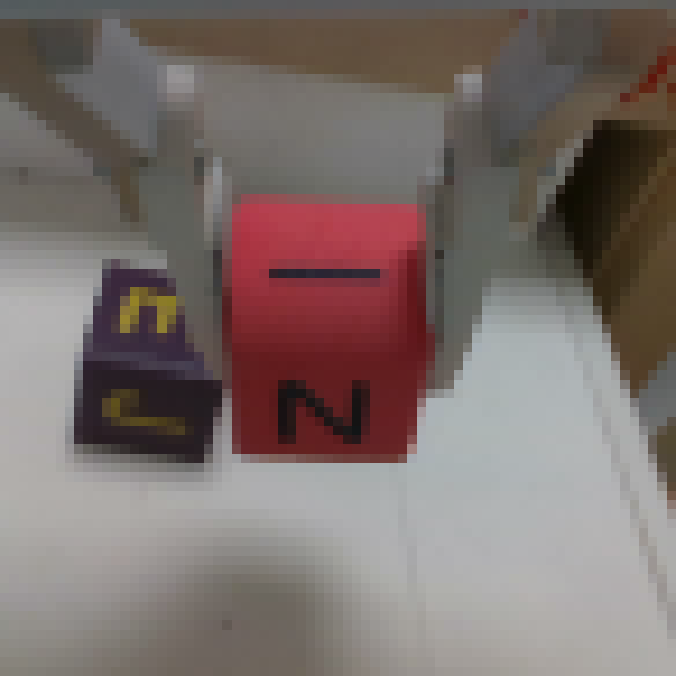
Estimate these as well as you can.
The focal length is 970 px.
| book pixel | No book in this image. |
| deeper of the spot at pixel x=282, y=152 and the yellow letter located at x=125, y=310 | spot at pixel x=282, y=152 |
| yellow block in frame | NO. |
